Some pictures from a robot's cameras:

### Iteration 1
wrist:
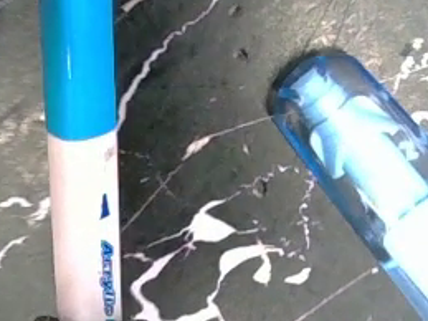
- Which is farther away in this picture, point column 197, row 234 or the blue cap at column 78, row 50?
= point column 197, row 234
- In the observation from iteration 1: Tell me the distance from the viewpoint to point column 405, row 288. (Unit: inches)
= 6.3

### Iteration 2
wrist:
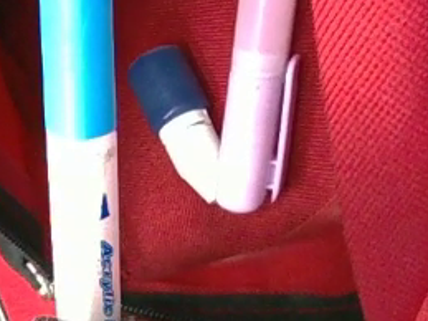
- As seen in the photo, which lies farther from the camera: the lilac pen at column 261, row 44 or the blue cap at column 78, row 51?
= lilac pen
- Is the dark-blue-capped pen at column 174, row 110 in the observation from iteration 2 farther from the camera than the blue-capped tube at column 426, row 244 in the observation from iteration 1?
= Yes.
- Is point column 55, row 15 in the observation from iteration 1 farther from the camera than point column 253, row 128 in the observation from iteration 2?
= No.
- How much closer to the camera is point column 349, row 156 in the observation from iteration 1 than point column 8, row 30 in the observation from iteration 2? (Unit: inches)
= 5.4
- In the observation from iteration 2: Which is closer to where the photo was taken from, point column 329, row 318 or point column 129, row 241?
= point column 329, row 318
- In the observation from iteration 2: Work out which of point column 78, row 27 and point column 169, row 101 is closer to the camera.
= point column 78, row 27
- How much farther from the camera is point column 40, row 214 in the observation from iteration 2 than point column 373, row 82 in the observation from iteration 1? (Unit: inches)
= 1.6
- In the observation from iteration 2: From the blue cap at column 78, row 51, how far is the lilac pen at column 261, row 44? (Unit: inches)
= 3.3
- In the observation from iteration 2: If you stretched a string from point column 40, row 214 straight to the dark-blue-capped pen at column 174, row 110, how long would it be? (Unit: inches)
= 2.2
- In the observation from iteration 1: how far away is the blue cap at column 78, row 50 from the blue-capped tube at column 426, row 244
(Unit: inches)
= 3.2
